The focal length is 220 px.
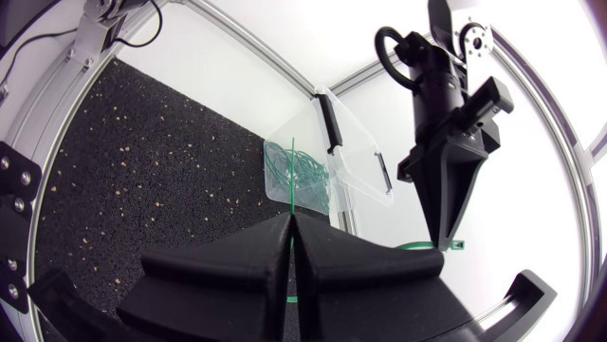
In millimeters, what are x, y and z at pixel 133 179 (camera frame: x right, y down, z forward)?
(-205, 24, 217)

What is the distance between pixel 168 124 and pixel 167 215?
5.50 inches

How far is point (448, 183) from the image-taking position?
132mm

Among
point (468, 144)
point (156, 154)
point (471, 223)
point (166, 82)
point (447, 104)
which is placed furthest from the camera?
point (471, 223)

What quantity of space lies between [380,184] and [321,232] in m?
0.49

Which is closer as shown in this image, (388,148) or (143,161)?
(143,161)

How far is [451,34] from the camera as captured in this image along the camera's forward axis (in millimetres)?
138

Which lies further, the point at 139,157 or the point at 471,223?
the point at 471,223

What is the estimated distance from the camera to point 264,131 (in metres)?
0.51

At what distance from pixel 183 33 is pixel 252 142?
32.4 centimetres

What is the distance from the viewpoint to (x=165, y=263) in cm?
3.5

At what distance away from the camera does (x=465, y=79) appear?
0.510 feet

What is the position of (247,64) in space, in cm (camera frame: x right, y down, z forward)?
(-13.9, -28.2, 57.9)

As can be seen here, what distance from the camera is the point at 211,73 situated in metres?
0.44

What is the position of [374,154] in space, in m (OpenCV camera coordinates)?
(0.215, -0.016, 0.557)

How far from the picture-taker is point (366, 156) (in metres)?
0.57

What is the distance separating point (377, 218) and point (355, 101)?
17.91 inches

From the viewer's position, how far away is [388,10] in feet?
1.82

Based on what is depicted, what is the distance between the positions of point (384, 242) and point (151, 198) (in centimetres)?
58.5

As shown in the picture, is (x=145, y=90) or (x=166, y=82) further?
(x=166, y=82)

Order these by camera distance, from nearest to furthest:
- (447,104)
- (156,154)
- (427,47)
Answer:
1. (447,104)
2. (427,47)
3. (156,154)

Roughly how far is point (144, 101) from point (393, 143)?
0.67m

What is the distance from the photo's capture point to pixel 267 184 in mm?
412
